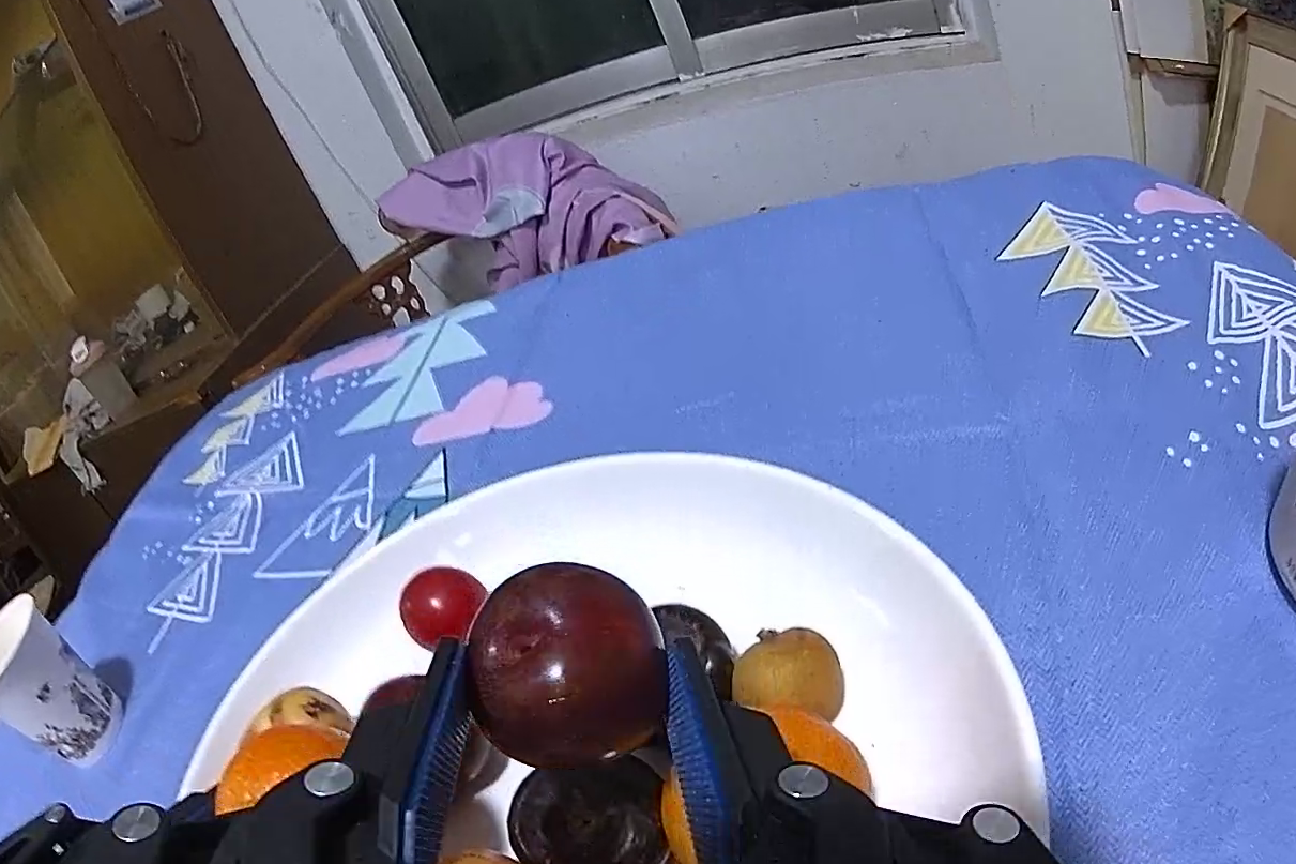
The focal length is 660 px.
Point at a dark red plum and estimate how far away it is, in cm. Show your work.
Location: (566, 665)
Edges: (557, 563), (575, 766)
Size in pixels = √((575 - 557)² + (766 - 563)²) = 204 px
Actual size ≈ 3.7 cm
Distance = focal length × actual size / size in pixels = 660 × 3.7 / 204 = 12.0 cm
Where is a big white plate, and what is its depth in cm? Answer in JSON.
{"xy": [887, 563], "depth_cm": 16.5}
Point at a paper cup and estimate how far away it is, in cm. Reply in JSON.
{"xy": [42, 697], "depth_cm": 24.5}
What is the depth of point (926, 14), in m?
0.858
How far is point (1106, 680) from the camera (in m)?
0.136
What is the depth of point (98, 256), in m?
1.044
